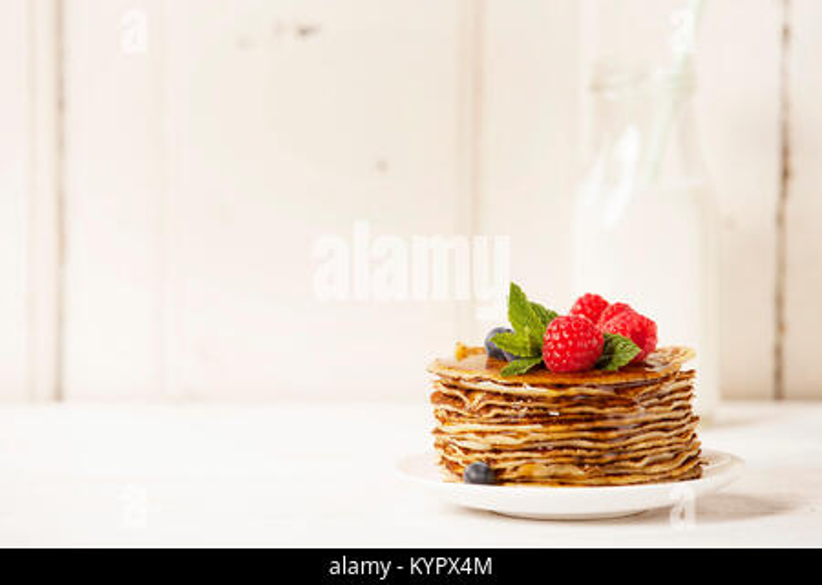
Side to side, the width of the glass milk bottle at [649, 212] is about 9 centimeters.
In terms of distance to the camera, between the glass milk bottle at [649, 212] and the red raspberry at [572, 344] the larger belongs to the glass milk bottle.
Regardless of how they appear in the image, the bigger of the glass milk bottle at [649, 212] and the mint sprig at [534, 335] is the glass milk bottle.
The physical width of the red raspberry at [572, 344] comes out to 3 centimeters.
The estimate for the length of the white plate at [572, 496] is 14 centimeters.
